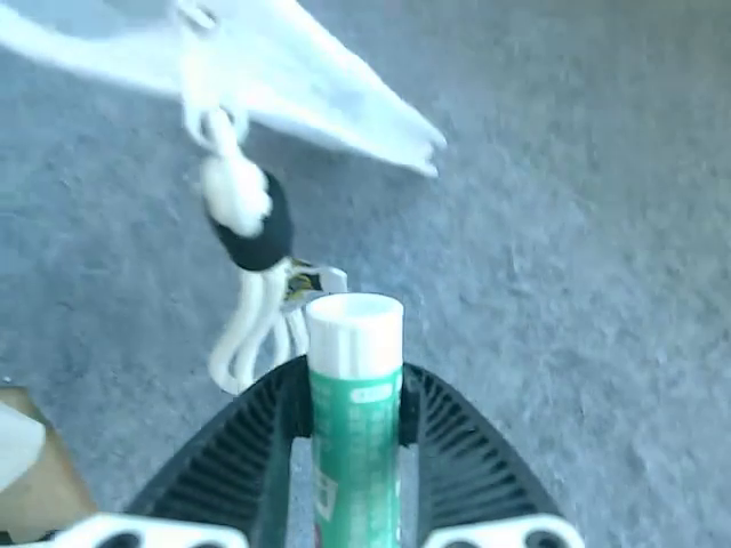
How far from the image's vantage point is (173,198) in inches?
10.29

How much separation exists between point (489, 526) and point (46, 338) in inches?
8.90

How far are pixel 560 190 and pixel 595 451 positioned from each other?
13.5cm

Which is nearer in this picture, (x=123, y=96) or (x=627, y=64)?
(x=123, y=96)

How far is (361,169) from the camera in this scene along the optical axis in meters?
0.277

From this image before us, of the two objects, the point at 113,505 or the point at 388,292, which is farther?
the point at 388,292

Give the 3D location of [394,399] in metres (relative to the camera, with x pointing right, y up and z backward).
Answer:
(0.003, -0.028, -0.114)

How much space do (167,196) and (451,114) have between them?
161mm

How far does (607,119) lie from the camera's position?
30.2 centimetres

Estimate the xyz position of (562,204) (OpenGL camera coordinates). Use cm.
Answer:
(9.9, 3.7, -27.7)

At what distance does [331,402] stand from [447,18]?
0.290 meters

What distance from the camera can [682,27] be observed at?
337 millimetres

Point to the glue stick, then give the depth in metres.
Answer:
[355, 434], 0.110 metres

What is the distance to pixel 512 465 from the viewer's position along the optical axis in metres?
0.090

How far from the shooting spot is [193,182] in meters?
0.266

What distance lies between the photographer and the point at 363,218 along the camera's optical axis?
0.266m

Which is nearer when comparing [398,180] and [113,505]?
[113,505]

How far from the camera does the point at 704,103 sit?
12.30 inches
